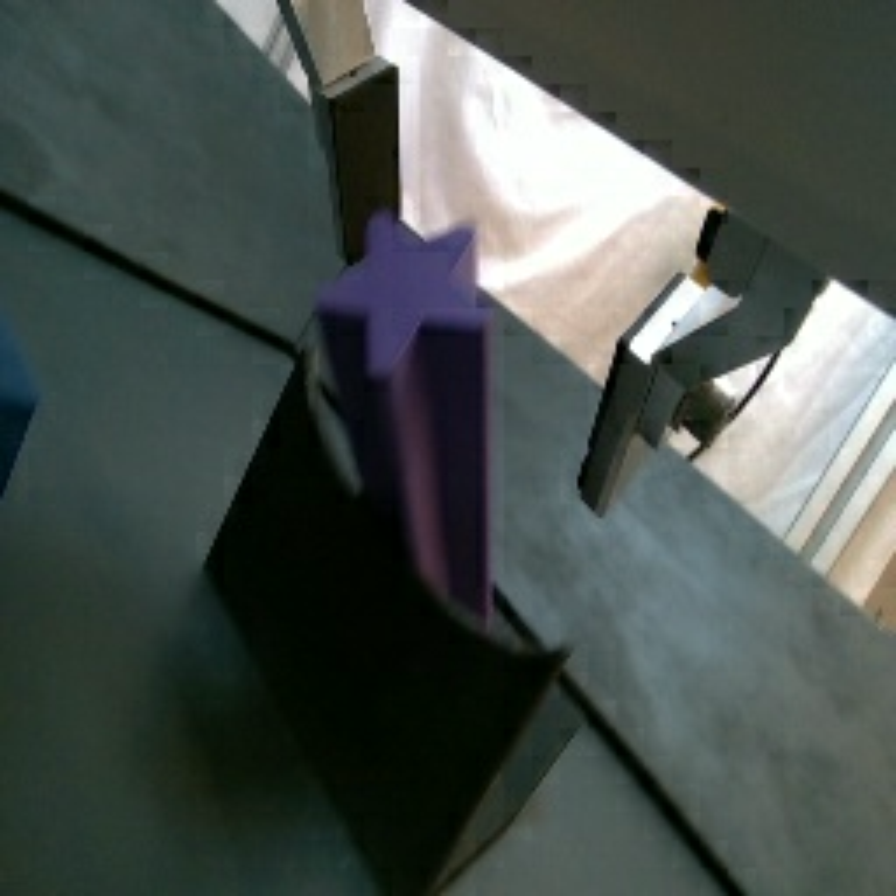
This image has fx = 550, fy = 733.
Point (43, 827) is 0 cm above the table.
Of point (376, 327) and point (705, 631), point (705, 631) is lower.
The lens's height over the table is 11 cm.
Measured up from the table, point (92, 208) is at 2 cm.
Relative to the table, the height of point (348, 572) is 4 cm.
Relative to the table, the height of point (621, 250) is 26 cm.
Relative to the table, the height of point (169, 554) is 0 cm.
